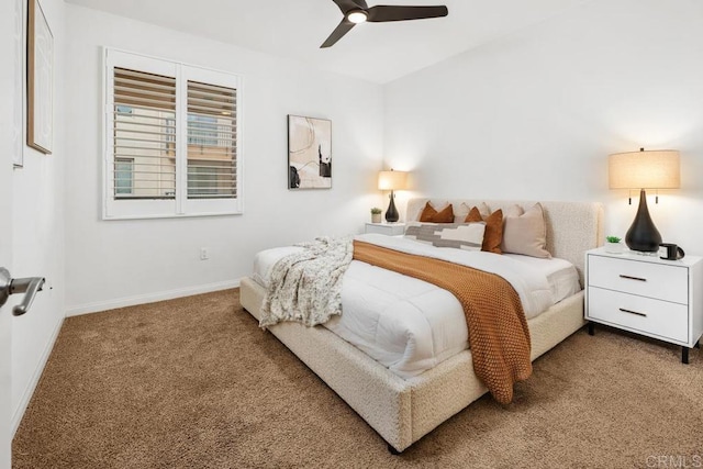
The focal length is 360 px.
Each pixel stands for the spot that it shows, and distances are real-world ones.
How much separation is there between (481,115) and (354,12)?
1.91 meters

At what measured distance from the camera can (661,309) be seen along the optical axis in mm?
2320

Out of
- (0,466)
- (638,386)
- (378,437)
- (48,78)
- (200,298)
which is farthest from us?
(200,298)

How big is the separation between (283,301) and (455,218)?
2.08m

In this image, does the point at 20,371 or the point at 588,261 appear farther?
the point at 588,261

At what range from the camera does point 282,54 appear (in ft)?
13.3

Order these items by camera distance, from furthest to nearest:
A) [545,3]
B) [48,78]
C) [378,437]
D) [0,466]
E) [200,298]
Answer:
[200,298]
[545,3]
[48,78]
[378,437]
[0,466]

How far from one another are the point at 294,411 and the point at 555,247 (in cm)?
253

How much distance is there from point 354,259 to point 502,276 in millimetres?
1012

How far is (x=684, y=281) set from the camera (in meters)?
2.22

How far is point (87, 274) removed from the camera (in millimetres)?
3199

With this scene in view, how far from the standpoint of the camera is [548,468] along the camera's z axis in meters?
1.44

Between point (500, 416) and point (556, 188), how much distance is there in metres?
2.26

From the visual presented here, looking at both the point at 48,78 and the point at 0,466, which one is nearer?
the point at 0,466

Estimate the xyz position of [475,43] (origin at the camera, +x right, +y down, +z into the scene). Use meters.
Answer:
(1.26, -1.95, 3.69)

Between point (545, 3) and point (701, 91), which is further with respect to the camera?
point (545, 3)

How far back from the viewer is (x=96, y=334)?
275 cm

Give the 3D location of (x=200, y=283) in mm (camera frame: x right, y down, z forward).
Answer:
(-1580, 517, 3787)

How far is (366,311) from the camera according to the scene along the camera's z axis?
1.78 meters

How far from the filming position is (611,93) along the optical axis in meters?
2.84

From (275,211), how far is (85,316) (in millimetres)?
2033

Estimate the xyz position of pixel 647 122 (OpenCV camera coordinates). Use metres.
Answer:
(2.19, -0.83, 2.68)

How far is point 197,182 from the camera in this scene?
368cm
